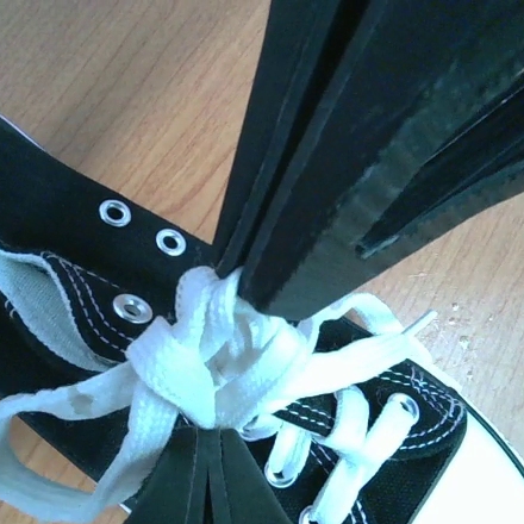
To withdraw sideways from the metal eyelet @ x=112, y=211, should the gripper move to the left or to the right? right
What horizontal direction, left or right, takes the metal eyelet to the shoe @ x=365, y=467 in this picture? right
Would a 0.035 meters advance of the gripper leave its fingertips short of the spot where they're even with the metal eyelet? yes
